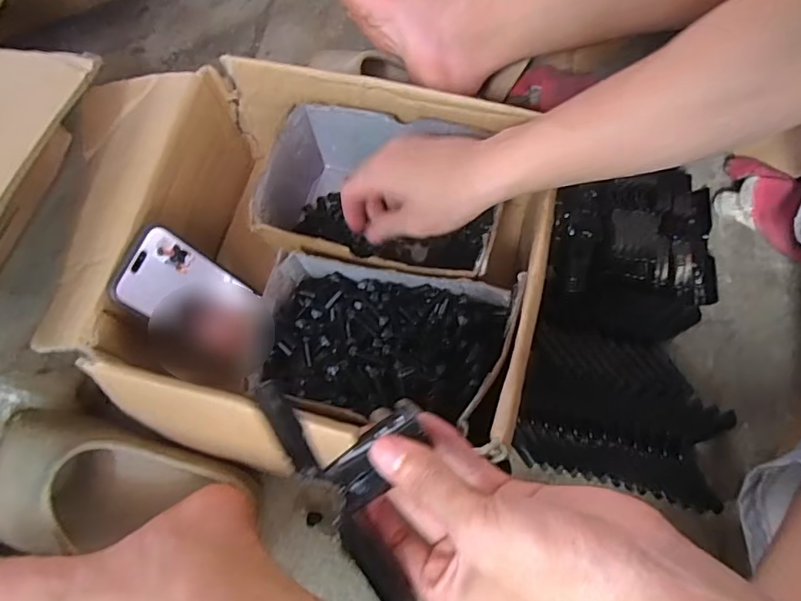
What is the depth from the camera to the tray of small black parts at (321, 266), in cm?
42.4
